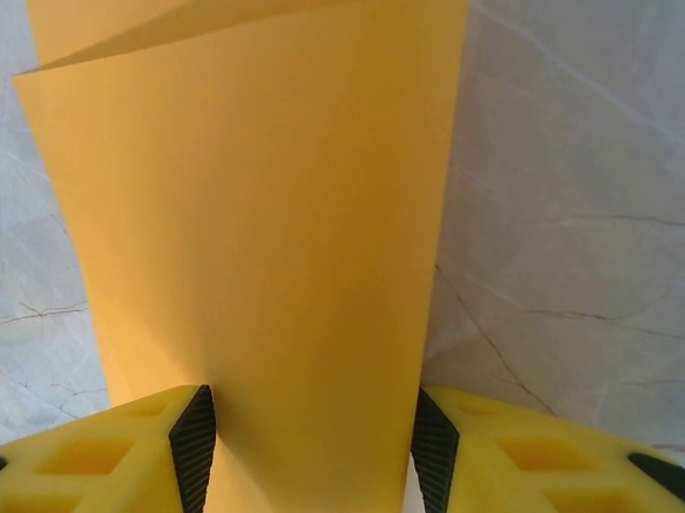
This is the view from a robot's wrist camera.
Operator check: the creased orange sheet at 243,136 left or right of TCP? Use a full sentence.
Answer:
Relative to the end effector, the creased orange sheet at 243,136 falls on the left.
